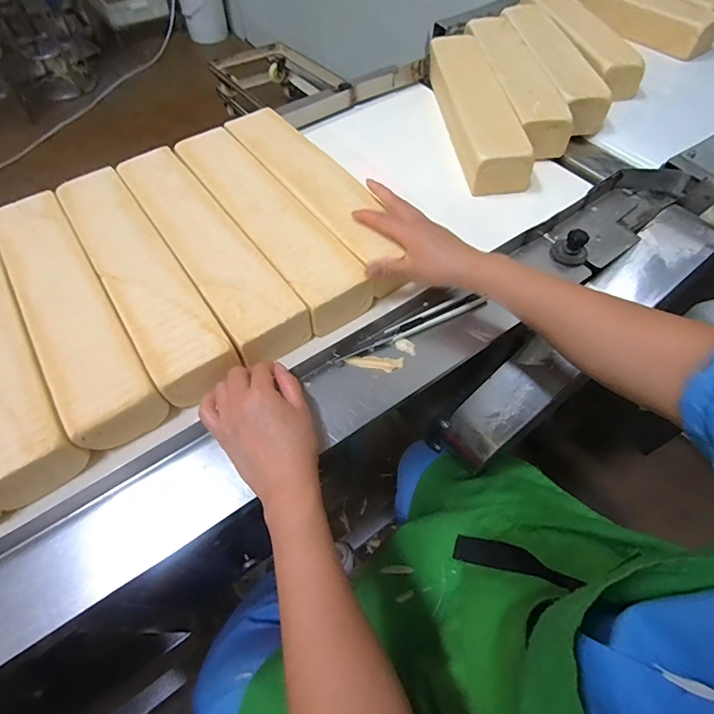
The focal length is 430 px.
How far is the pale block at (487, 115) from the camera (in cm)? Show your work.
Edges: (451, 36), (511, 193)
Actual span ≈ 26.2 cm
Apparent span = √((511 − 451)² + (193 − 36)²) = 168 px
Distance = focal length × actual span ÷ apparent span = 430 × 26.2 ÷ 168 = 67.1 cm
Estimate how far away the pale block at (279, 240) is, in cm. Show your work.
Edges: (211, 129), (355, 319)
Actual span ≈ 29.5 cm
Apparent span = √((355 − 211)² + (319 − 129)²) = 238 px
Distance = focal length × actual span ÷ apparent span = 430 × 29.5 ÷ 238 = 53.3 cm
